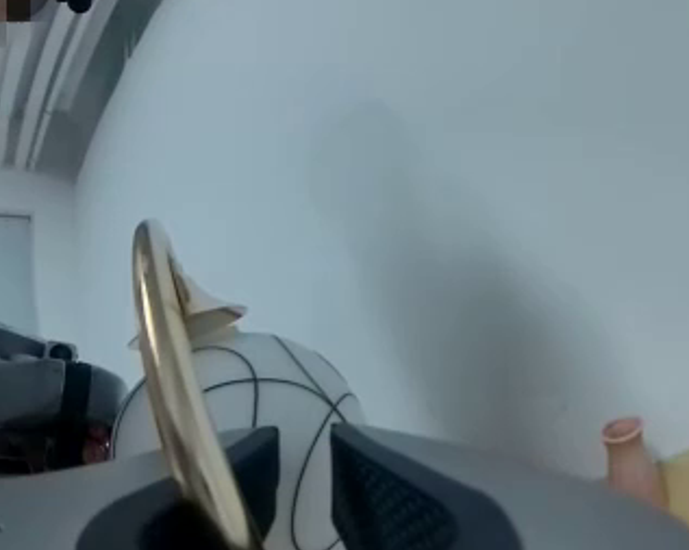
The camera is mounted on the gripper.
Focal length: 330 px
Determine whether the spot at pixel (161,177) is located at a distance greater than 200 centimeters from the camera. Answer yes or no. No
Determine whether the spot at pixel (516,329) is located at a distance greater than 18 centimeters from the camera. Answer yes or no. Yes
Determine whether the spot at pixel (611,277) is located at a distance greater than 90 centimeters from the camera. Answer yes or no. No
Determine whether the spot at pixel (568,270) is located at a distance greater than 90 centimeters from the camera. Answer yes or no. No
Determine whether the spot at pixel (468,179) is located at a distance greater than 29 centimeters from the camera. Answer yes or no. Yes
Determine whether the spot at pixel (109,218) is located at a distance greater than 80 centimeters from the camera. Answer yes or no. Yes
